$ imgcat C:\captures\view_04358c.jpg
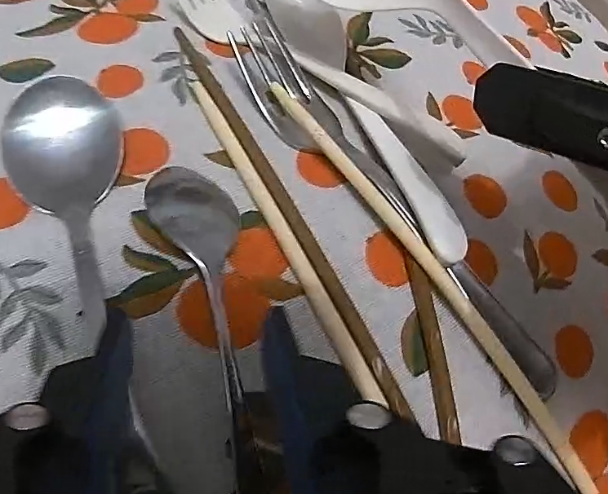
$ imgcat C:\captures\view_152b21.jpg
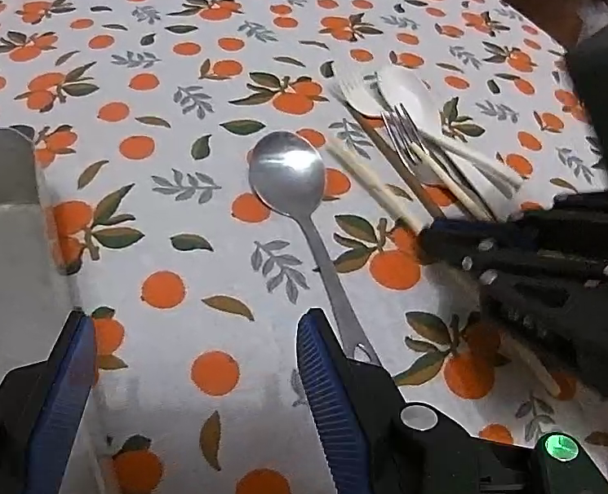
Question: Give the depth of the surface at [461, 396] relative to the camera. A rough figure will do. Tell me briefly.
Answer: 22 centimetres from the camera.

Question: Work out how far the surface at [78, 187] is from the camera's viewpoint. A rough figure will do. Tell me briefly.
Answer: Maybe 26 centimetres.

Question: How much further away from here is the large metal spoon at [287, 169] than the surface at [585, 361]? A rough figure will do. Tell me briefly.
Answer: Just about 12 centimetres.

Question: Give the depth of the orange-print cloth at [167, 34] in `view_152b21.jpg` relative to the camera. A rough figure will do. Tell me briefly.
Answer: About 36 centimetres.

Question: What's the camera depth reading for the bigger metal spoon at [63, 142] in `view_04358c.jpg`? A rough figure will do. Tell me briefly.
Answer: 14 centimetres, roughly.

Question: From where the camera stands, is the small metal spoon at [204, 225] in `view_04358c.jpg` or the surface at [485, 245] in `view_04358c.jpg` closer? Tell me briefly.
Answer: Should be the small metal spoon at [204, 225] in `view_04358c.jpg`.

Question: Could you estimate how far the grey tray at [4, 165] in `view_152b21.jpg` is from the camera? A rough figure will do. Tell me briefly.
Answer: Approximately 22 centimetres.

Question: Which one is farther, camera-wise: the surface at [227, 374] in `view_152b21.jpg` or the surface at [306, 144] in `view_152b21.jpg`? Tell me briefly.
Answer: The farther one is the surface at [306, 144] in `view_152b21.jpg`.

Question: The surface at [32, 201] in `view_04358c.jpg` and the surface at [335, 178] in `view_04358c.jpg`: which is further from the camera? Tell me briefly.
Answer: It's the surface at [335, 178] in `view_04358c.jpg`.

